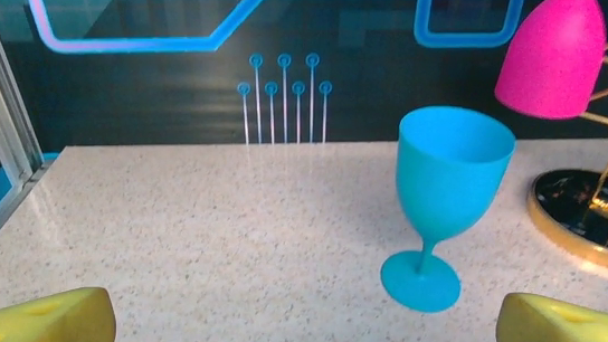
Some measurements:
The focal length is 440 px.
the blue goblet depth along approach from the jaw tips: 19.7cm
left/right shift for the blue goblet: 10.0cm right
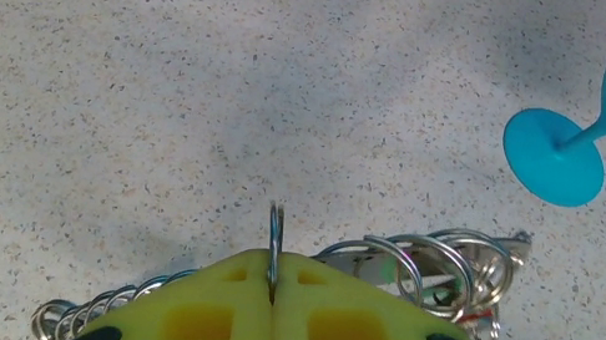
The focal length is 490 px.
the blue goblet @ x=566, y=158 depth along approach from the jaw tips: 22.4cm
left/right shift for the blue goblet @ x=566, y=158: 20.8cm right
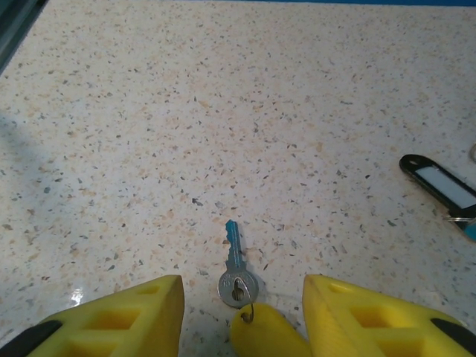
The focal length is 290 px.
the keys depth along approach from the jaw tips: 2.8cm
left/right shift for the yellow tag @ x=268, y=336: 1.0cm right
